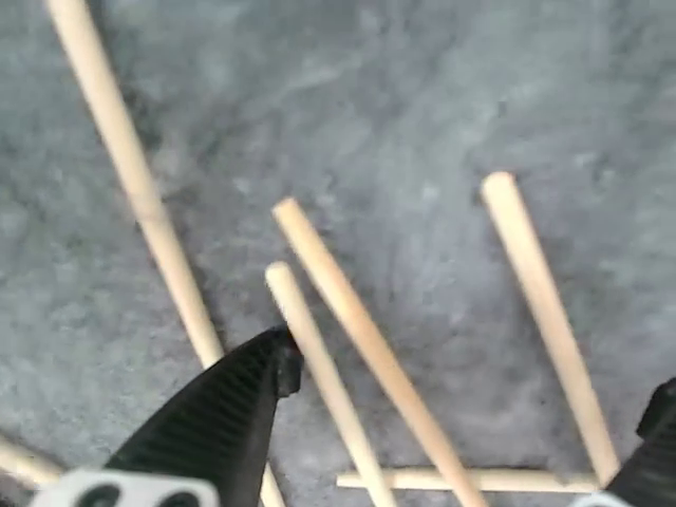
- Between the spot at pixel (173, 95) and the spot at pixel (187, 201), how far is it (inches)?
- Straight line: 0.8in.
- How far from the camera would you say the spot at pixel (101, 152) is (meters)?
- Around 0.094m.
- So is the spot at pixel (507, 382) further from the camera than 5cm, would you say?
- yes
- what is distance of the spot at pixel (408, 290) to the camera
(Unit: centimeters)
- That's 10.7cm.
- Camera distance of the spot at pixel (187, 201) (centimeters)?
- 9.9cm, roughly.
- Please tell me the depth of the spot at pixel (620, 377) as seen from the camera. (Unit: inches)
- Roughly 4.6in.
